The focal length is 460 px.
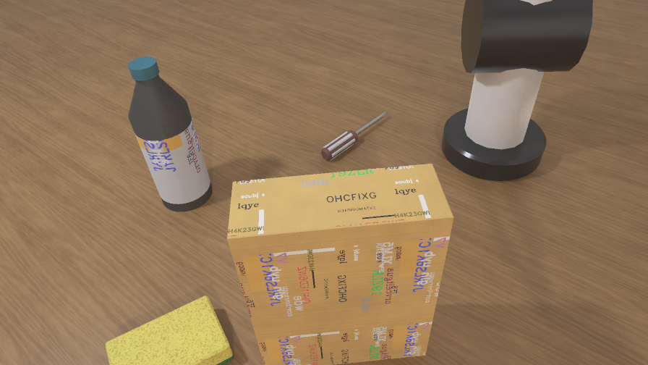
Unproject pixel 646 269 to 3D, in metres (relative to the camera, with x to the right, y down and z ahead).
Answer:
(0.357, 0.095, 0.506)

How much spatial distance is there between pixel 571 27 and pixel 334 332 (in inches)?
15.87

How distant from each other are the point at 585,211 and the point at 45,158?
0.77 metres

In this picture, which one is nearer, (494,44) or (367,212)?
(367,212)

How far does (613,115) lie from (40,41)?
115.2cm

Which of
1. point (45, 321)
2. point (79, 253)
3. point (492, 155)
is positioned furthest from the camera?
point (492, 155)

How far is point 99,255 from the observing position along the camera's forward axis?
561 millimetres

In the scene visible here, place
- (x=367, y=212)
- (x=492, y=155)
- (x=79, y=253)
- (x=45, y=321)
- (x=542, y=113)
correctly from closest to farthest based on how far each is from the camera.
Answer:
(x=367, y=212), (x=45, y=321), (x=79, y=253), (x=492, y=155), (x=542, y=113)

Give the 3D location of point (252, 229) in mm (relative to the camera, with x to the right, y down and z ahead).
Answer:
(-49, 32, 313)

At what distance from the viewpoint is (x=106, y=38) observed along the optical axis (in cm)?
102.3

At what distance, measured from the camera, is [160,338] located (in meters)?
0.44

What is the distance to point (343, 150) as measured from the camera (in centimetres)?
67.5

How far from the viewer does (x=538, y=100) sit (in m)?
0.76

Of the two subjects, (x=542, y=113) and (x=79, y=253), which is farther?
(x=542, y=113)

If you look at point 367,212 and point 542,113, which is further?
point 542,113

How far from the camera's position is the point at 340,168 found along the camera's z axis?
65.7 centimetres

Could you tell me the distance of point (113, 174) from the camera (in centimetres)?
67.3

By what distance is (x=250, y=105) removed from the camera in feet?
2.60

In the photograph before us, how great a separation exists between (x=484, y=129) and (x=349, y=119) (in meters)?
0.22

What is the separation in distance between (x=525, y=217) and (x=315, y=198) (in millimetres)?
351

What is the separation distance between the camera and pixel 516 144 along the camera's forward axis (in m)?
0.62

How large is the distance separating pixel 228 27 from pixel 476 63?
0.67 metres

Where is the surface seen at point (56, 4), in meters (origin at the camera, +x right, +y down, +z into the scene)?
(-0.696, -0.462, 1.194)
